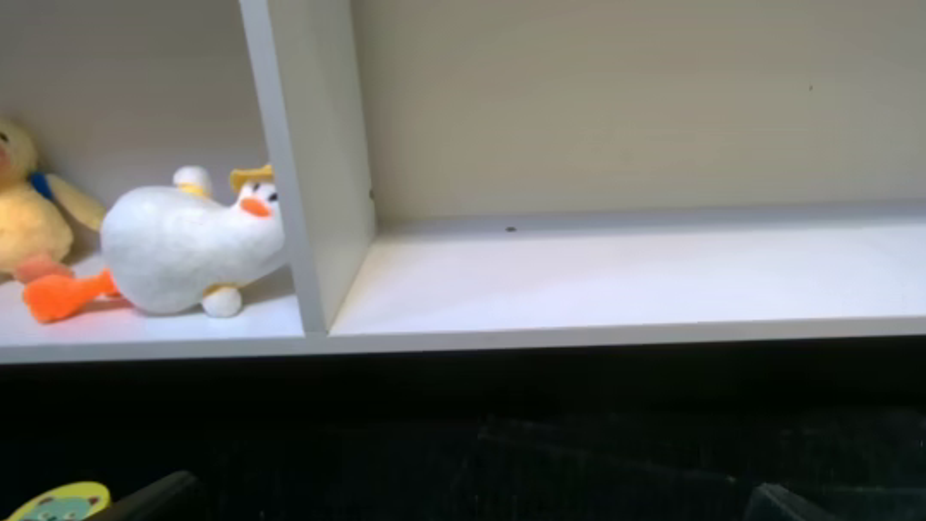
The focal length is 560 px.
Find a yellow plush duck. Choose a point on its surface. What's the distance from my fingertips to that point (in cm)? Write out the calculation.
Where the fingertips would meet: at (476, 488), depth ≈ 9.9 cm
Yellow plush duck: at (14, 229), depth ≈ 38.3 cm
Forward = object depth - fingertip depth = 38.3 - 9.9 = 28.4 cm
Right of the fingertips ≈ -31.6 cm
Down from the fingertips ≈ -8.9 cm
Distance = √(forward² + right² + down²) = √(28.4² + (-31.6)² + (-8.9)²) = 43.4 cm
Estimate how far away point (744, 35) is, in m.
0.412
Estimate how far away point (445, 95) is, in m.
0.427
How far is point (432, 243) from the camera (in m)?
0.429
